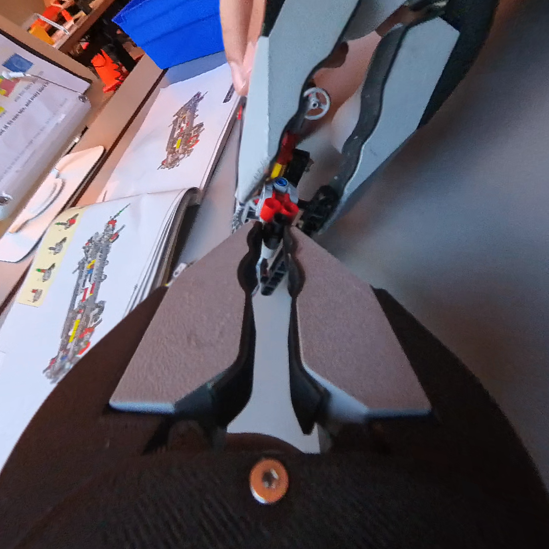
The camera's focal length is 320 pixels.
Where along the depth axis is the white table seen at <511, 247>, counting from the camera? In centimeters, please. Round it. 16 centimeters
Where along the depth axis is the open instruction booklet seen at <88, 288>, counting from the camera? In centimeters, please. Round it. 30 centimeters
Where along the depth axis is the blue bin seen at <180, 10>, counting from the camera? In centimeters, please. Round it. 45 centimeters
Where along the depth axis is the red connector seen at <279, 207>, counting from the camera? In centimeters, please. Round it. 14 centimeters
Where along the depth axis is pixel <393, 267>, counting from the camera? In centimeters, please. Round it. 18 centimeters
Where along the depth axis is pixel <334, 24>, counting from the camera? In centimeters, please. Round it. 12 centimeters
